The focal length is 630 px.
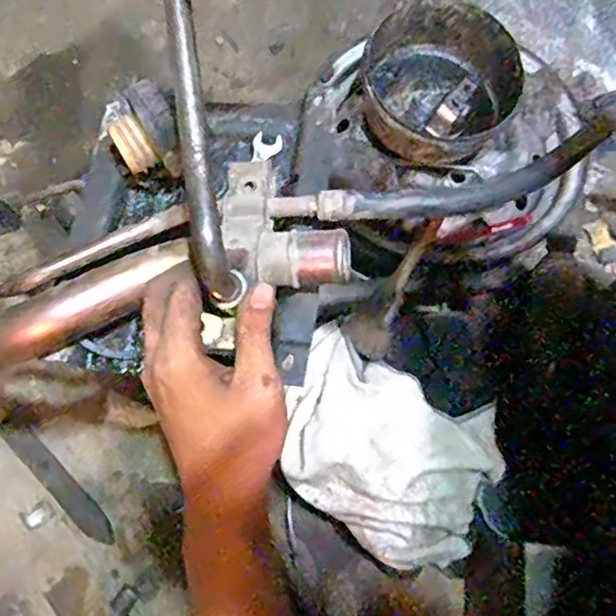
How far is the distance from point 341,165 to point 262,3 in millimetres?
405

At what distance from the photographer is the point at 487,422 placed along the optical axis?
2.406 ft

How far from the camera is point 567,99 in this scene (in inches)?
30.93

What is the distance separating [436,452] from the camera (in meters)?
0.674

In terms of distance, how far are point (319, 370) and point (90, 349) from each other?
1.169 feet

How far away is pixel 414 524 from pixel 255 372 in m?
0.383

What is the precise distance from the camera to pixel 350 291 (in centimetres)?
75.3

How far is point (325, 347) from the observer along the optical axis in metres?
0.753

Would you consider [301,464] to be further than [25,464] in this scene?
No

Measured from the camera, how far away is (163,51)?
100.1 cm

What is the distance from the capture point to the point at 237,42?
3.361 feet

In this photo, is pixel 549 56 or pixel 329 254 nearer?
pixel 329 254

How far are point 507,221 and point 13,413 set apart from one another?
0.647m

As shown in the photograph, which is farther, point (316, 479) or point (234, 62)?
point (234, 62)

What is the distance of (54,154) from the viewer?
2.980 ft

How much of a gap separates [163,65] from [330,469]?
0.709 m

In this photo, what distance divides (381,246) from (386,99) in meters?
0.191

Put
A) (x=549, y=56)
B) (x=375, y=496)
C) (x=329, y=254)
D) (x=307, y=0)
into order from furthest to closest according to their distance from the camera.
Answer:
(x=307, y=0) > (x=549, y=56) > (x=375, y=496) > (x=329, y=254)

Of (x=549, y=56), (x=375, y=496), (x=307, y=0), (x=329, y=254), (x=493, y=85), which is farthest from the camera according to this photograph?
(x=307, y=0)

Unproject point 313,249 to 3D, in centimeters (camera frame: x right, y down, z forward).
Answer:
(0.3, -3.6, 38.2)

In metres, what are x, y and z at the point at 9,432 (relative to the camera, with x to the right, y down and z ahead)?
(-0.367, 0.151, 0.778)

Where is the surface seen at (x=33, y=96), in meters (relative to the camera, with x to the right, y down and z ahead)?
(-0.414, -0.320, 0.911)

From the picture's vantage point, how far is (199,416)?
1.112 feet
